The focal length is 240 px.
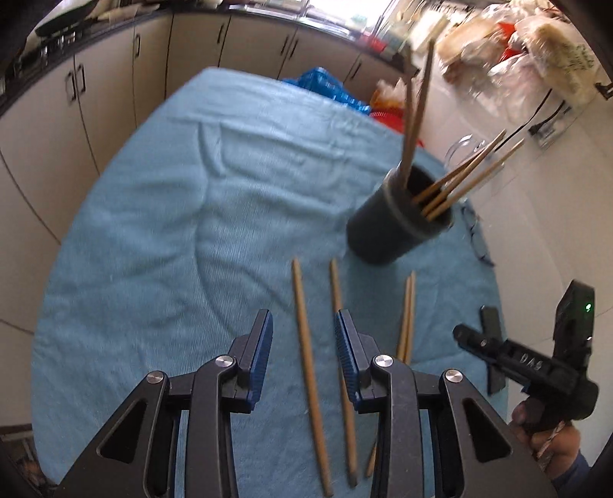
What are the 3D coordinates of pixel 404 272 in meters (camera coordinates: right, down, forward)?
(0.128, 0.021, 0.283)

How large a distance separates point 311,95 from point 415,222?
1.286 feet

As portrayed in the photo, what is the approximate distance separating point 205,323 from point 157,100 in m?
1.591

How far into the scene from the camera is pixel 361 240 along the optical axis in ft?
0.818

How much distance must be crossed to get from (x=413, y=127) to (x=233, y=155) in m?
0.207

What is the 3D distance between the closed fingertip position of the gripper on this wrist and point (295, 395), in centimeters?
9.3

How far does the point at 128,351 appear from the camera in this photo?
0.445 ft

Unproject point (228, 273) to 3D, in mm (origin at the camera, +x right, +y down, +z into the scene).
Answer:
(-66, 16, 199)

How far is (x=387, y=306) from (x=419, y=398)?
7.57 inches

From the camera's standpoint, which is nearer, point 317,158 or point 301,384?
point 301,384

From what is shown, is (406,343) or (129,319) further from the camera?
(406,343)

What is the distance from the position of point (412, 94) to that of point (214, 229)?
0.210m

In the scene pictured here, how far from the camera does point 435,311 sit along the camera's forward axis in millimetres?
275

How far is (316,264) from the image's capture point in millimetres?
238

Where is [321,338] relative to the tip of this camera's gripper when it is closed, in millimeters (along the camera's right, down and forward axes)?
(16, 41, 74)

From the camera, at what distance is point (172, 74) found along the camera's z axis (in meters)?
0.961

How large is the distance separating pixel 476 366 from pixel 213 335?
368 millimetres

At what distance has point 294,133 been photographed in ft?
1.071

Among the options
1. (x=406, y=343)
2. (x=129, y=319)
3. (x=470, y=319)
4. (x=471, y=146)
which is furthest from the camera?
(x=471, y=146)

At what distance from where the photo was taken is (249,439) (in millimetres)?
141

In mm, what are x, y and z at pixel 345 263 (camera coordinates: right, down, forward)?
(44, 9, 252)

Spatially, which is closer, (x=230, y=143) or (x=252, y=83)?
(x=230, y=143)

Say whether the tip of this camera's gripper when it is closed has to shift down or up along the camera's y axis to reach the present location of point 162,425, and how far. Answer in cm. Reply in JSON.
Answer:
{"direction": "down", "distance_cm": 1.7}

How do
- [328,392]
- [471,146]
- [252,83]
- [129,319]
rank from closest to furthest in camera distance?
[129,319], [328,392], [252,83], [471,146]

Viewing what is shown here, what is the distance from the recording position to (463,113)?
0.642 meters

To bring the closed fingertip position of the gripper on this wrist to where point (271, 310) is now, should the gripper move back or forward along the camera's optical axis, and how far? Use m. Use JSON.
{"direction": "forward", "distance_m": 0.070}

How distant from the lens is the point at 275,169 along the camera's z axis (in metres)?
0.276
